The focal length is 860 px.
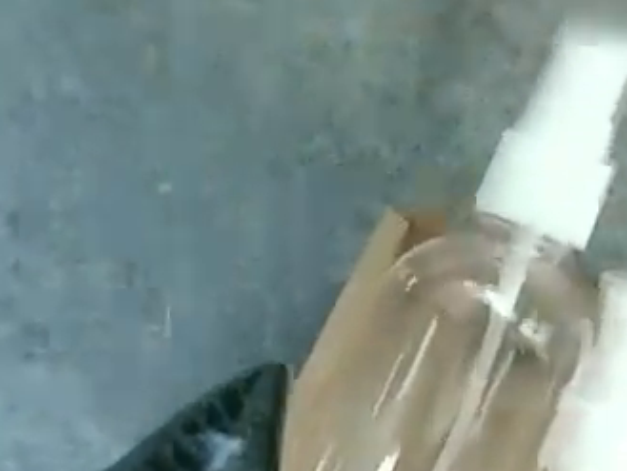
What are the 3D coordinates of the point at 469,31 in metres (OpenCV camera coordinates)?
(0.044, -0.057, 0.237)

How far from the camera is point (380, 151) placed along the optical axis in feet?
0.73

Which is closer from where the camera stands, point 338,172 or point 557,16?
point 338,172

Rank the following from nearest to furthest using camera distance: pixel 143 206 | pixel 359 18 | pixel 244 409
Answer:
1. pixel 244 409
2. pixel 143 206
3. pixel 359 18

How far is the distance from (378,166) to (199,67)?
54 mm

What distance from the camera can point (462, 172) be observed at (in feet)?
0.73

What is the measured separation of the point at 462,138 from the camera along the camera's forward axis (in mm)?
225

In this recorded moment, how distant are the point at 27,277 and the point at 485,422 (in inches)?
4.36

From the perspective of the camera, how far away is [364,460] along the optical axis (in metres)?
0.19

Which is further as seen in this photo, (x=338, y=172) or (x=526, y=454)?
(x=338, y=172)

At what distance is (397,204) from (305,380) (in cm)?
6.9

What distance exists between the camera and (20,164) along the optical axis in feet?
0.71

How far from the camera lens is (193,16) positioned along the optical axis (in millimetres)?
233

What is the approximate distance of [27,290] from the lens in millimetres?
205

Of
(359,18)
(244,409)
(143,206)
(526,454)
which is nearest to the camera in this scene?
(244,409)

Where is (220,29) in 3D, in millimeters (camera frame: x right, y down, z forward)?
(-25, -55, 232)

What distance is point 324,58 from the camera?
9.09 inches

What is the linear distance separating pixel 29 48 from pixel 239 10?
55mm

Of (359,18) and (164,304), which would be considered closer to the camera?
(164,304)

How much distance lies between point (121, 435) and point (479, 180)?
107 millimetres

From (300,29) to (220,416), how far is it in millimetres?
148

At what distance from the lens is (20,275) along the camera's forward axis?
0.675 ft

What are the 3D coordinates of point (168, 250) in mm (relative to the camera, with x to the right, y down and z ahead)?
(-35, 4, 210)
